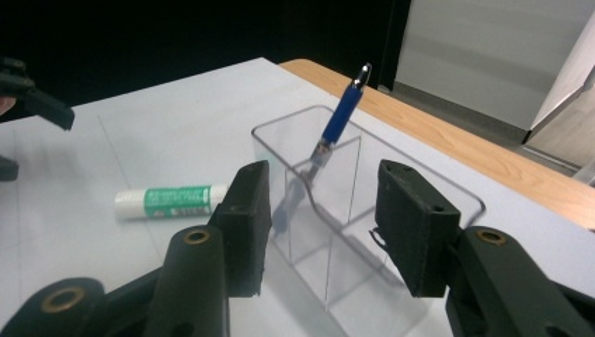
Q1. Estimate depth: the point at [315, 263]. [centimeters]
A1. 19.1 cm

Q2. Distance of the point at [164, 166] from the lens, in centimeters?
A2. 33.2 cm

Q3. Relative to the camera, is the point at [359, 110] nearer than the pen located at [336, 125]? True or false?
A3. false

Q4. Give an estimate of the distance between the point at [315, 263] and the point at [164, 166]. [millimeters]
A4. 219 mm

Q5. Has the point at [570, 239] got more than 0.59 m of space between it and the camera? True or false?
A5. false

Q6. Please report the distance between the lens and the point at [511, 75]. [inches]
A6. 52.9 in

